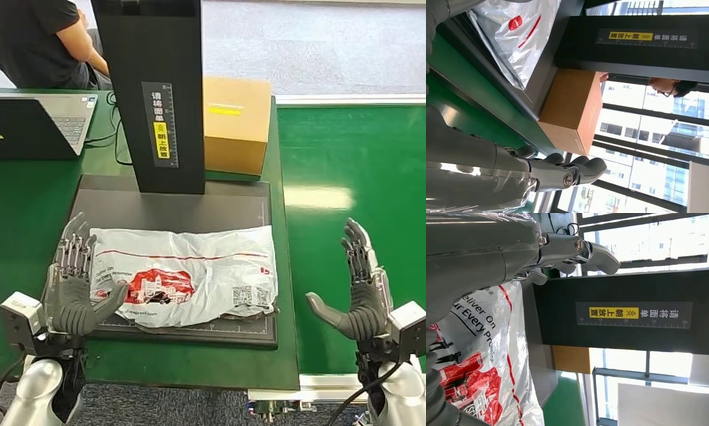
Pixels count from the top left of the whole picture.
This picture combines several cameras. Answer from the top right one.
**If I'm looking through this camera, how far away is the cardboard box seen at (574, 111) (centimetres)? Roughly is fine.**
around 46 cm

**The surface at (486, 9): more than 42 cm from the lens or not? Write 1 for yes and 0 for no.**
0

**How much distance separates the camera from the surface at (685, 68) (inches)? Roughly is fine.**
around 15 in

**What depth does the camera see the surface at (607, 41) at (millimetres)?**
around 447 mm

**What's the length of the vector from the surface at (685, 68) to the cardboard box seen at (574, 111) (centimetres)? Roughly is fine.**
around 24 cm

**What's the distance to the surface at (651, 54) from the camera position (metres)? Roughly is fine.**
around 0.41 m

